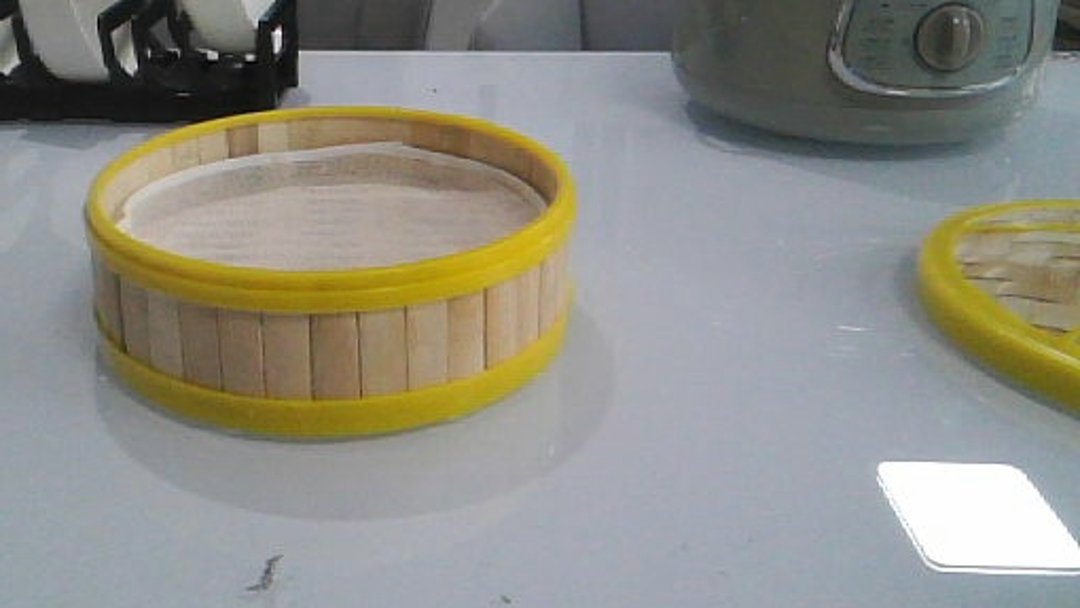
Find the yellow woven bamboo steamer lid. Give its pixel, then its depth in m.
(1004, 278), 0.471 m
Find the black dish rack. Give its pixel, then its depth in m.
(147, 81), 0.754 m
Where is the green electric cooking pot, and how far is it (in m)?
(934, 39), 0.624 m
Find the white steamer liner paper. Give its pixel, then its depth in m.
(325, 206), 0.546 m
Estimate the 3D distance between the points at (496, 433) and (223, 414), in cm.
10.7
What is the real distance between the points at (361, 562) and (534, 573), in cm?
5.7
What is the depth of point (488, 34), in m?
1.018
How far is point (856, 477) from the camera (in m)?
0.382
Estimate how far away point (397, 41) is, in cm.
145.0
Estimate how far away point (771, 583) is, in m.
0.333
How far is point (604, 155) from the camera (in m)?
0.711
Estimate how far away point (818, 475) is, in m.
0.382
